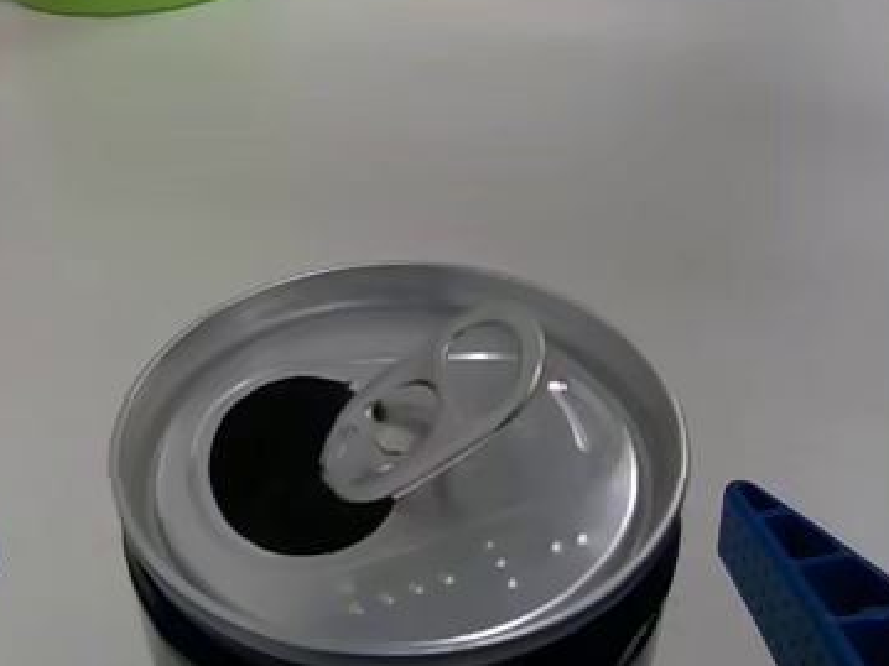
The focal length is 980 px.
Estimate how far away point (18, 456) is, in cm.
23.7
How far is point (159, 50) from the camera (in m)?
0.48
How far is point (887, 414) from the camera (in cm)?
23.7
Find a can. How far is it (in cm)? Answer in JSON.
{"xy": [404, 605], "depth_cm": 7.6}
